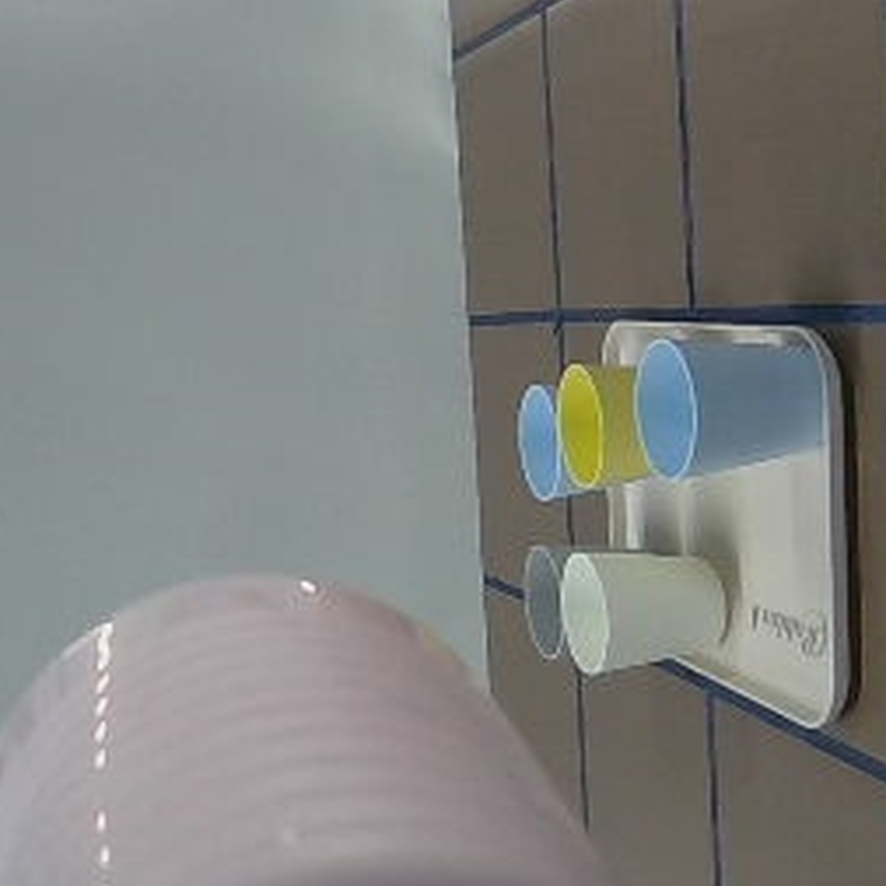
If this image were displayed normally, would the light blue cup at (x=716, y=404) show up on the right or left half? -> right
Suppose a half-photo thumbnail must exclude the IKEA cup at (x=639, y=607). Which half, left or right, should it show? -> left
